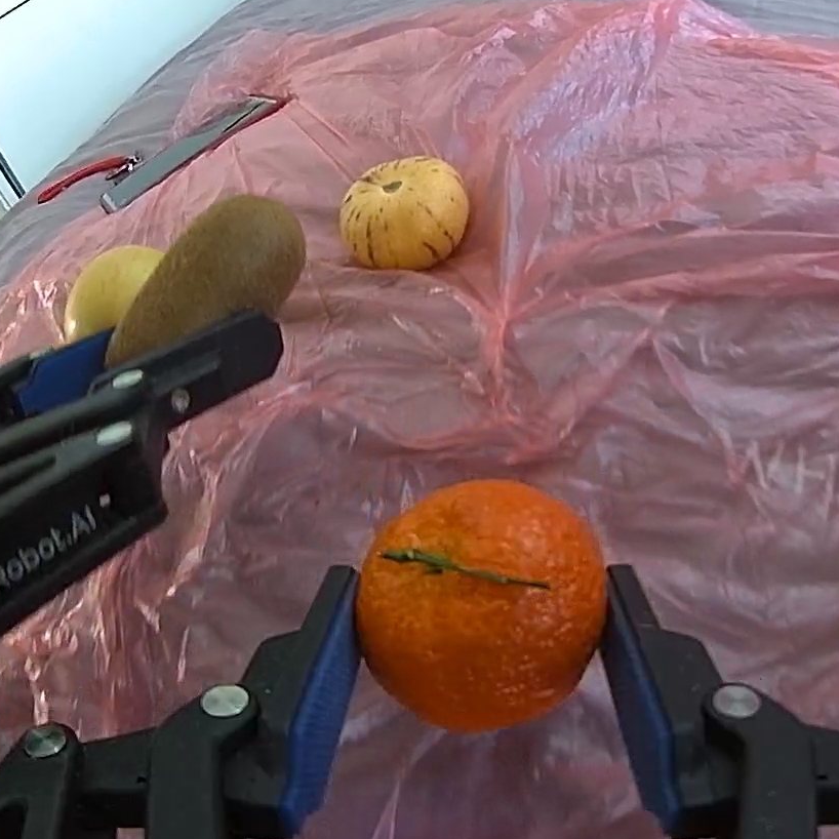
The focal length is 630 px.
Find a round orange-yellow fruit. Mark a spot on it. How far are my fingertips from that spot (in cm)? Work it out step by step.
Where the fingertips would meet: pixel (482, 590), depth ≈ 12.9 cm
Round orange-yellow fruit: pixel (483, 587), depth ≈ 9.8 cm
Ahead = object depth − fingertip depth = 9.8 − 12.9 = -3.1 cm
Right of the fingertips ≈ 0.0 cm
Down from the fingertips ≈ -0.9 cm
Distance = √(ahead² + right² + down²) = √((-3.1)² + 0.0² + (-0.9)²) = 3.2 cm
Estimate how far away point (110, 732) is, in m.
0.149
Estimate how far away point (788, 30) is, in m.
0.318
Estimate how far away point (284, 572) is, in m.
0.168
